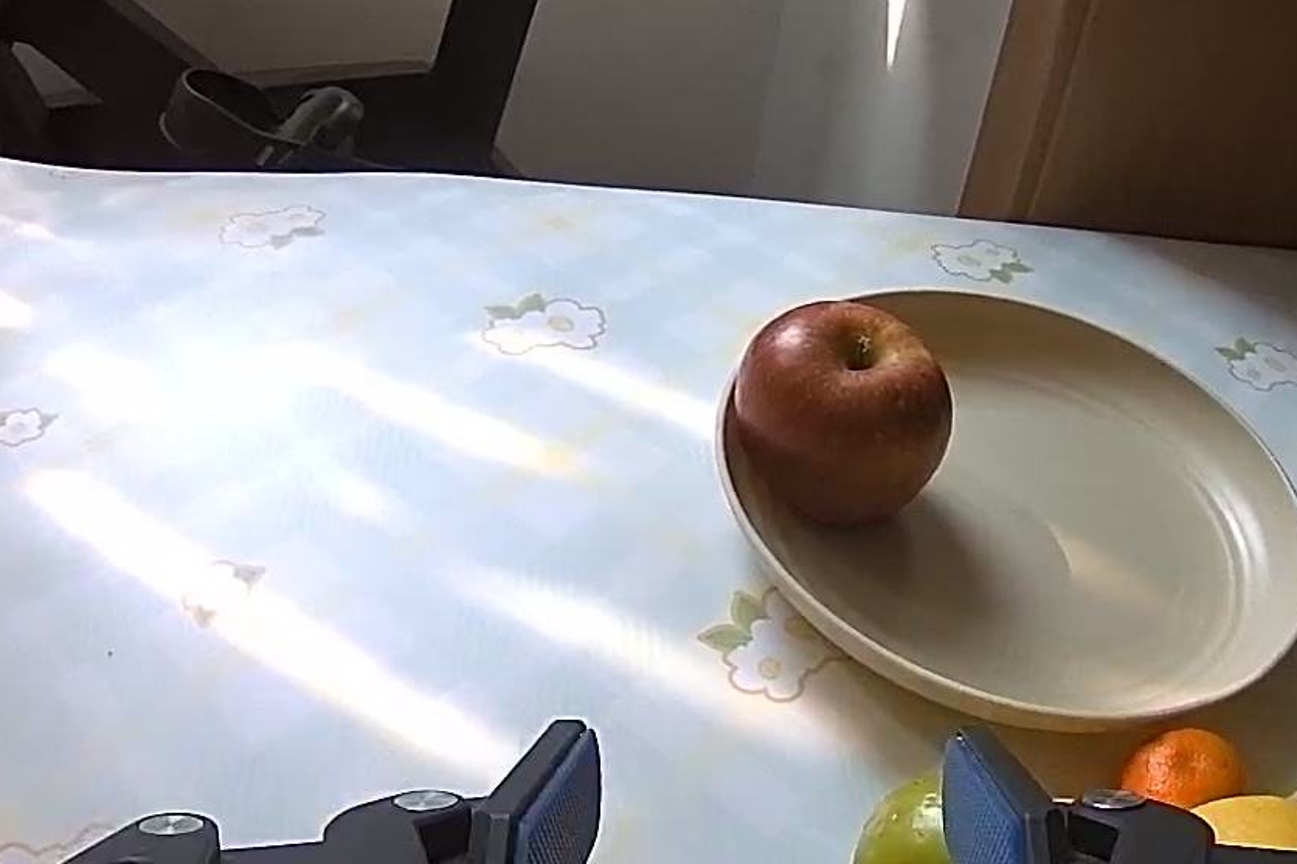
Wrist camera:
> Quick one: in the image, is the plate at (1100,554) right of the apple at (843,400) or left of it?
right
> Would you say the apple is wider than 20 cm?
no
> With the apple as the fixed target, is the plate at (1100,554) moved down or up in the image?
up
